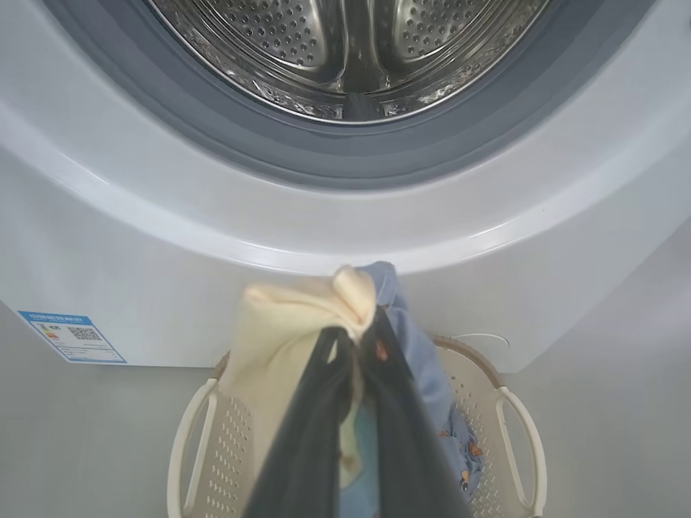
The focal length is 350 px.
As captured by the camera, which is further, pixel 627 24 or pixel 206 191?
pixel 206 191

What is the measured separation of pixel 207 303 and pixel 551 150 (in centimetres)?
33.4

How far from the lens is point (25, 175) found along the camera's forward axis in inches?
10.45

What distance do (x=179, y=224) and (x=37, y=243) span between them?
12.8cm

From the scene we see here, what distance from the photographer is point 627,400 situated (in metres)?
0.493

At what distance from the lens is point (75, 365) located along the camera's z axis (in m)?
0.445

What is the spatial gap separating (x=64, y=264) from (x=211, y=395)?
17.9 centimetres

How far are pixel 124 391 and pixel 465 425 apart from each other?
1.322 feet

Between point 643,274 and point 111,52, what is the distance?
0.910 m

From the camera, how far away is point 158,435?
1.334 feet

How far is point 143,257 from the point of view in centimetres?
32.4

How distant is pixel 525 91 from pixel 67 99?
0.301 metres

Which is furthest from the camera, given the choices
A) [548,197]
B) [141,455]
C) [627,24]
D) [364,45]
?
[364,45]

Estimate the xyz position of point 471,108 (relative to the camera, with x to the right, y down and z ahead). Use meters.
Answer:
(0.087, -0.104, 0.245)

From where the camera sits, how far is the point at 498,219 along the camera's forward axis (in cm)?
29.1

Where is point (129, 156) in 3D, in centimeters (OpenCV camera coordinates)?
(-16.1, -7.6, 27.3)

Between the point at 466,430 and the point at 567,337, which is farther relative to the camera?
the point at 567,337

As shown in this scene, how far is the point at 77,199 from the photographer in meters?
0.282

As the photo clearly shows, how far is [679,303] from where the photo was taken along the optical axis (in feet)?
2.116

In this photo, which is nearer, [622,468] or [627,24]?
[627,24]

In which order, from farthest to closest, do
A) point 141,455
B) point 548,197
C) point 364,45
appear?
point 364,45 → point 141,455 → point 548,197

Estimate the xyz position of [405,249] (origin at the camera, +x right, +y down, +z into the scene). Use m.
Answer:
(0.054, -0.009, 0.319)

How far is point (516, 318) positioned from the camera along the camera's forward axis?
39.5 centimetres
